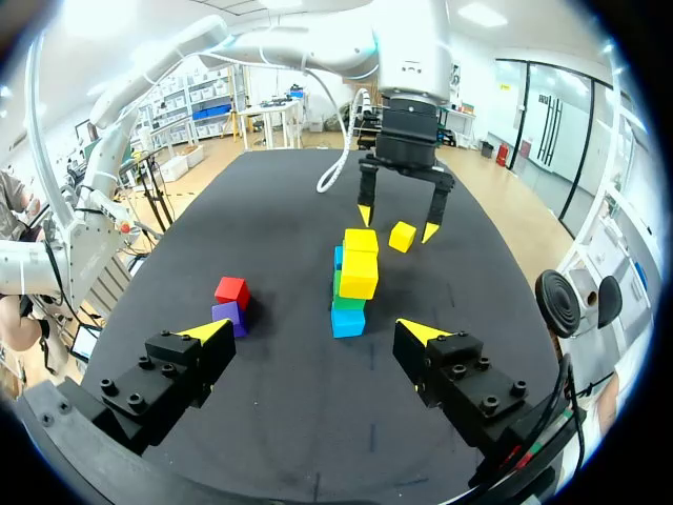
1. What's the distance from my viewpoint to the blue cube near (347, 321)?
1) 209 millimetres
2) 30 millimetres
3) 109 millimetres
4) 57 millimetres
1
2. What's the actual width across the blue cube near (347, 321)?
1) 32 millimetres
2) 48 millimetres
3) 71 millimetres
1
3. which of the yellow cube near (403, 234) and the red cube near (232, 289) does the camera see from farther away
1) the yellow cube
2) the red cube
1
